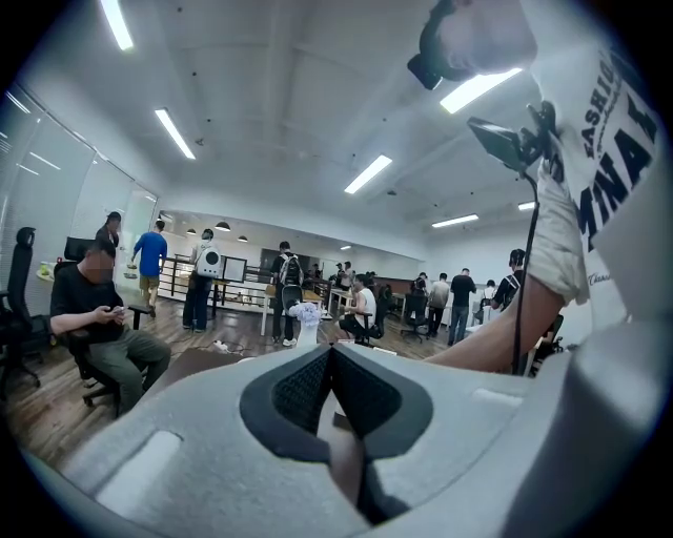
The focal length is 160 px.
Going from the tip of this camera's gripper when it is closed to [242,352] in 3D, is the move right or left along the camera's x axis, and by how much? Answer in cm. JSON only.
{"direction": "left", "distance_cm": 126.2}

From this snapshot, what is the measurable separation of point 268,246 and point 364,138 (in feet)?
15.029

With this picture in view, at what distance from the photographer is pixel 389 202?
4233mm

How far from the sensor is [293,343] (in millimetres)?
2384

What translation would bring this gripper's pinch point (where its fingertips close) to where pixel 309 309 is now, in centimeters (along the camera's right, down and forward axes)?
(-11.2, 12.0, 52.8)

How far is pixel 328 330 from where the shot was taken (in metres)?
3.326

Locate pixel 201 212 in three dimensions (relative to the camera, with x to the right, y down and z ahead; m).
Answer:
(-3.163, -1.301, 3.009)

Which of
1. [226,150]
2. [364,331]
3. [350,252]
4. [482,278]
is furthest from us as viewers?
[350,252]

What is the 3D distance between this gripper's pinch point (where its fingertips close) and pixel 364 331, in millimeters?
2436

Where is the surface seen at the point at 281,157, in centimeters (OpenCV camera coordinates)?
(-123.8, -256.6, 314.9)

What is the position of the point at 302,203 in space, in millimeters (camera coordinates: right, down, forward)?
(-830, -1645, 3857)

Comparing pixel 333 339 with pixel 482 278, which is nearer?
pixel 333 339

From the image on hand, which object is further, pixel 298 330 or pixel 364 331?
pixel 298 330

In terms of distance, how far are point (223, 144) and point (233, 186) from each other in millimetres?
1037

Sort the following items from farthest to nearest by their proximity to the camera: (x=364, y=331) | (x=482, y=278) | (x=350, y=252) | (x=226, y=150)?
1. (x=350, y=252)
2. (x=482, y=278)
3. (x=226, y=150)
4. (x=364, y=331)

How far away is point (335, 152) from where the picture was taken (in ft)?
9.603

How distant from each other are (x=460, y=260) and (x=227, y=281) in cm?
602.8

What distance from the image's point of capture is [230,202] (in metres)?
3.252

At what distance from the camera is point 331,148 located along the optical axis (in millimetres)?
2836

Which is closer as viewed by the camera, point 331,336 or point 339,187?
point 331,336

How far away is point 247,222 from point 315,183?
2.040m

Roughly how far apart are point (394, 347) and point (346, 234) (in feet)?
9.867

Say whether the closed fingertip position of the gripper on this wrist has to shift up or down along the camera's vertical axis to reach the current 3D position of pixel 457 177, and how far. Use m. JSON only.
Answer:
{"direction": "up", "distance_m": 1.938}

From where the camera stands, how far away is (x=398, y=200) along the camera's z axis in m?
4.046

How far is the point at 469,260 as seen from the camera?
12.638ft

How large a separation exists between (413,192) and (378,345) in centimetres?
366.5

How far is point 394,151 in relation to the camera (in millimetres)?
2553
